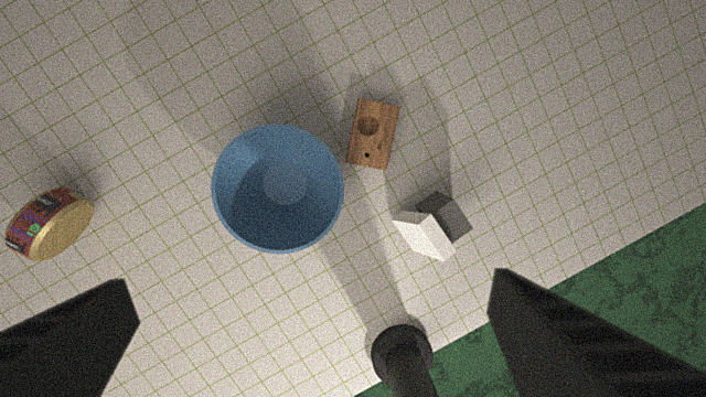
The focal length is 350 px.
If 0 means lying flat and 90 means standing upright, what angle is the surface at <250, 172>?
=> 53 deg.
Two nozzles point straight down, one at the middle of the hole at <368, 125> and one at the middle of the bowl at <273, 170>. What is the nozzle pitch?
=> 13.1 cm.
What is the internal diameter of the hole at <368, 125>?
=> 2.7 cm.
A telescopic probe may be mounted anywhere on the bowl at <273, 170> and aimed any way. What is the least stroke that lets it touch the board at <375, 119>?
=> 3.6 cm.
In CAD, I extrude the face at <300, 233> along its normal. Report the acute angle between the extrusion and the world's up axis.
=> 61 deg.
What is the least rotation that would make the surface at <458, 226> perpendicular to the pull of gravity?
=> 0 deg.
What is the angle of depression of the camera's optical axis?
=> 79 deg.
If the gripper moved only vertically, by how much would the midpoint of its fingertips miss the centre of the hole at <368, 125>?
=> 8.3 cm.
